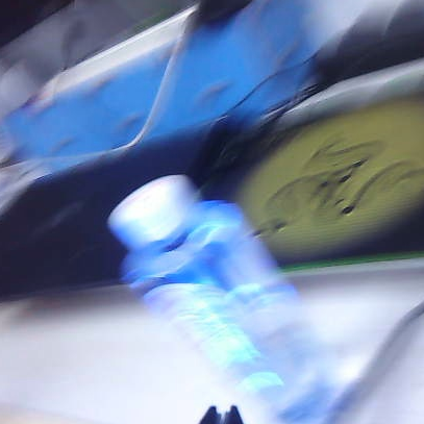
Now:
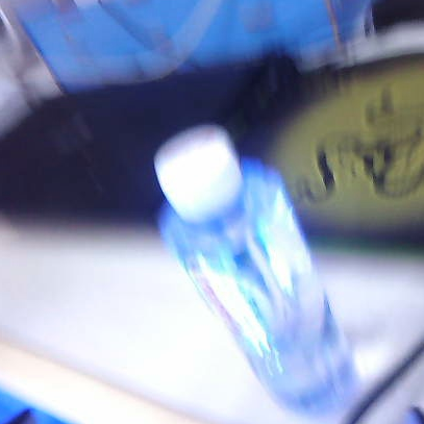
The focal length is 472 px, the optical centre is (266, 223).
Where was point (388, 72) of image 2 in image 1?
[326, 122]
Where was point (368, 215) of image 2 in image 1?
[322, 237]
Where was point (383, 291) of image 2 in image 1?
[351, 305]
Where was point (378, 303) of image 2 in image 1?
[348, 316]
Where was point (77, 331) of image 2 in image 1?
[78, 397]
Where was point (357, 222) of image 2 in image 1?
[314, 244]
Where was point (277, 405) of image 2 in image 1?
[271, 421]
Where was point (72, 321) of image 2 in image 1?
[72, 389]
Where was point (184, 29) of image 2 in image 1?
[147, 115]
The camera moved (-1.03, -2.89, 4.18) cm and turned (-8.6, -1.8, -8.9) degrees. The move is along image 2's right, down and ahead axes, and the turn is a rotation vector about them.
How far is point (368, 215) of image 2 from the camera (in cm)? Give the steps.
Same point in image 1: (322, 237)
Lens distortion: small
With the camera's turn undone = (322, 237) rotated by (8.6, 1.8, 8.9) degrees = (340, 176)
Parallax in y = 176 − 215 = -39 px
Pixels from centre = 176 − 223 = -47 px
Depth = (focal length × move down − pixels from centre × move ahead) ÷ parallax = (472 × (-2.89) − (-47) × 4.18) ÷ (-39) = (-1364.08 − (-196.46)) ÷ (-39) = -1167.62 ÷ (-39) = 29.9 cm
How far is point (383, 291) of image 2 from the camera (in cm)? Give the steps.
Same point in image 1: (351, 305)
Lens distortion: small
With the camera's turn undone = (351, 305) rotated by (8.6, 1.8, 8.9) degrees = (357, 247)
Parallax in y = 247 − 291 = -44 px
Pixels from centre = 247 − 223 = 24 px
Depth = (focal length × move down − pixels from centre × move ahead) ÷ parallax = (472 × (-2.89) − 24 × 4.18) ÷ (-44) = (-1364.08 − 100.32) ÷ (-44) = -1464.4 ÷ (-44) = 33.3 cm
